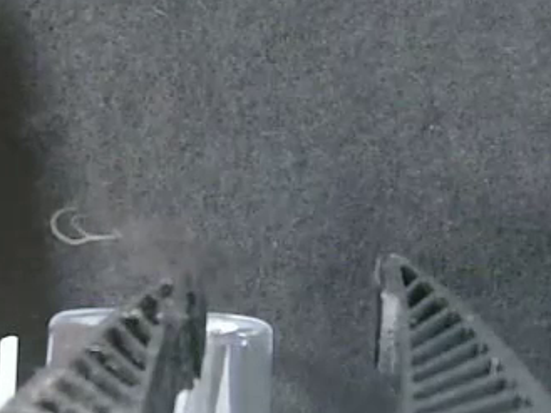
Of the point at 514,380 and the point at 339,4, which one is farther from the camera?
point at 339,4
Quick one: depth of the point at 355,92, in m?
0.174
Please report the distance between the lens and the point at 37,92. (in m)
0.180
